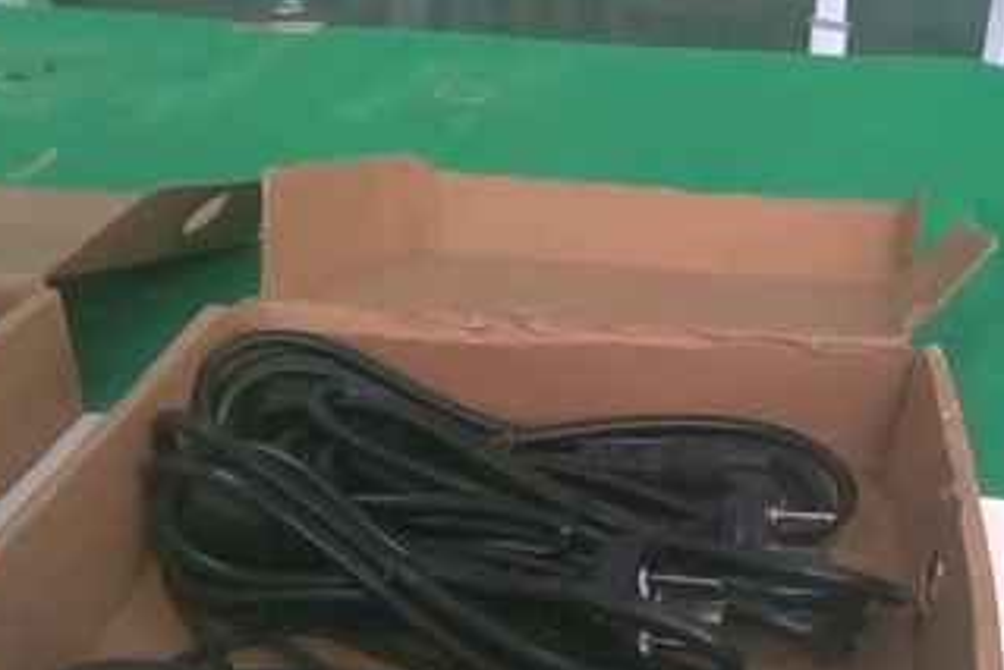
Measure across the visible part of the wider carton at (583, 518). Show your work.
Real size ≈ 24.9 cm
Opposite edges: (67, 465), (987, 561)
Size in the image = √((987 - 67)² + (561 - 465)²) = 925 px
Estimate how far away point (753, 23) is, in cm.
335.9
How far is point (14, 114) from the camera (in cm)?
76.4
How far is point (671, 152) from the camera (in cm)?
72.6
